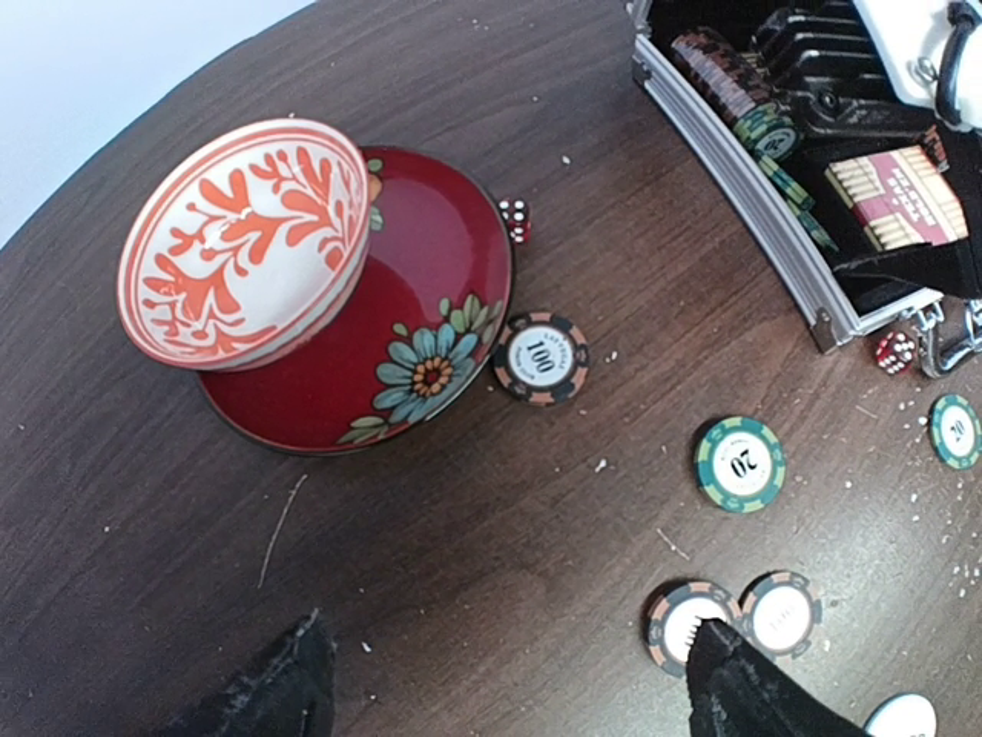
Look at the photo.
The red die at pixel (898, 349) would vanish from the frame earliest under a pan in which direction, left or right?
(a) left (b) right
a
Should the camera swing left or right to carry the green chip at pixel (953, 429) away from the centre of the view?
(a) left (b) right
a
